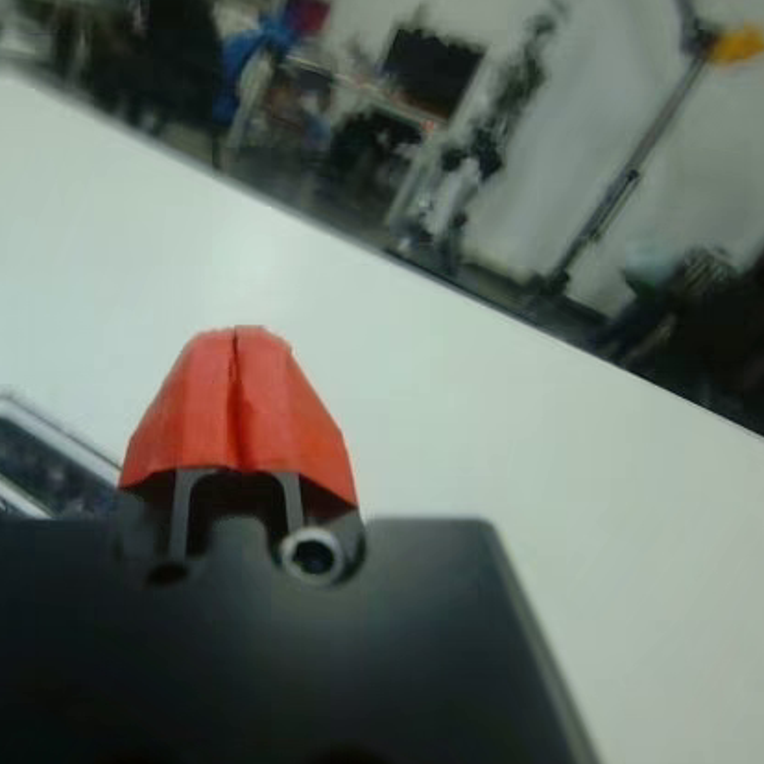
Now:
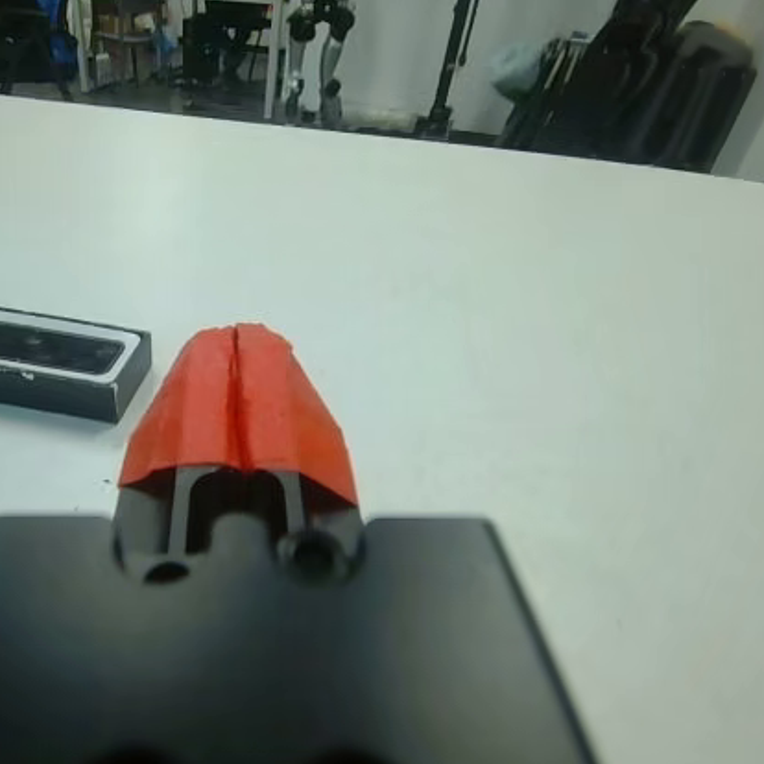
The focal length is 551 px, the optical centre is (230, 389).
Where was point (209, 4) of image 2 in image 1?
[371, 107]
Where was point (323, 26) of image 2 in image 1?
[471, 162]
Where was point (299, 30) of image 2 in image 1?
[446, 159]
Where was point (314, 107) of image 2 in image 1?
[435, 230]
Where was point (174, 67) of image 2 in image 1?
[318, 151]
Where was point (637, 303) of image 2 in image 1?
[740, 649]
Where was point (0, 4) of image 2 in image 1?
[186, 50]
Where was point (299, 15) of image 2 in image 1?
[452, 147]
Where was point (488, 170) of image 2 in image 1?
[605, 398]
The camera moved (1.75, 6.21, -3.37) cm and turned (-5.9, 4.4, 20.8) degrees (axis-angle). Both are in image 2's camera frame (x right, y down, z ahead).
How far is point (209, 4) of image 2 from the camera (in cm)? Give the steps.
In image 1: (371, 107)
Lens distortion: small
With the camera's turn undone = (371, 107) rotated by (5.9, -4.4, -20.8) degrees = (210, 9)
Disparity in y = 9 - 4 = 5 px, too small to triangulate
Depth ~ 346.1 cm
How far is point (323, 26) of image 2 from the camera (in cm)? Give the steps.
In image 1: (471, 162)
Lens distortion: small
With the camera's turn undone = (471, 162) rotated by (5.9, -4.4, -20.8) degrees = (327, 33)
Disparity in y = 33 - 26 = 7 px, too small to triangulate
Depth ~ 296.8 cm
